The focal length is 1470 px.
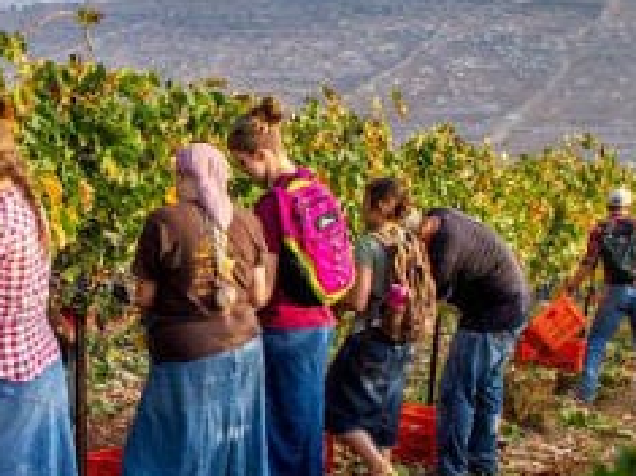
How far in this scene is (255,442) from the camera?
653 cm

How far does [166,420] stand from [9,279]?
1336 millimetres

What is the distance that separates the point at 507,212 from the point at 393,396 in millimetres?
10368

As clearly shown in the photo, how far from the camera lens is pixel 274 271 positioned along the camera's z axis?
660cm

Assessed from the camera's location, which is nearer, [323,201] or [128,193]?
[323,201]

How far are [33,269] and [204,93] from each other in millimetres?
4666

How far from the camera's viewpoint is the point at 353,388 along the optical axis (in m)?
8.40

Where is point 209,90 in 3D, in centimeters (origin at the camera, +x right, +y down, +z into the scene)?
(-73, -100, 999)

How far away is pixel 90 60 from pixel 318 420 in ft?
8.76

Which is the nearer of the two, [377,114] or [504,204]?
[377,114]

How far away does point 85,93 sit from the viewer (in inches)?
322

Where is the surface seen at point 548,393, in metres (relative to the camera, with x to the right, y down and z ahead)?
(1.82, 1.24, 12.19)

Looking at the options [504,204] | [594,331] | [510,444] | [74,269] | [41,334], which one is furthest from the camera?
[504,204]

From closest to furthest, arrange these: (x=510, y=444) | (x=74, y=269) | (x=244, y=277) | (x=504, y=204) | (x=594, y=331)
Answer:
(x=244, y=277) < (x=74, y=269) < (x=510, y=444) < (x=594, y=331) < (x=504, y=204)

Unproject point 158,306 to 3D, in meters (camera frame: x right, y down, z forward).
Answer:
(-0.66, 0.29, 6.08)

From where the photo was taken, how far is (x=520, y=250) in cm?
1971

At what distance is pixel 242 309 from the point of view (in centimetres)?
622

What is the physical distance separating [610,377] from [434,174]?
270 cm

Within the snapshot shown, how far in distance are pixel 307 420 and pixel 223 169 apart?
153cm

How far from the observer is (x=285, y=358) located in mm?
7006

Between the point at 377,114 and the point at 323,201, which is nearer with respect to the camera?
the point at 323,201

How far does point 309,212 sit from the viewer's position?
22.5 ft

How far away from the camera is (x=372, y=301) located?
27.0 ft
